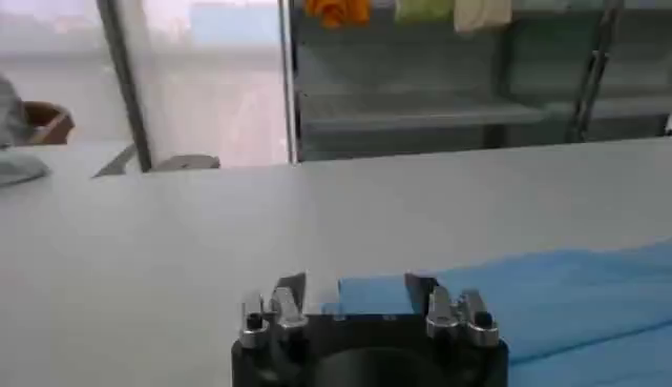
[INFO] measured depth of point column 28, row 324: 276 millimetres.
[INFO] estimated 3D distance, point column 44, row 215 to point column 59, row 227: 51 millimetres.
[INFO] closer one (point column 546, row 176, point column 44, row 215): Point column 44, row 215.
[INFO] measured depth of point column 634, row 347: 250 millimetres.
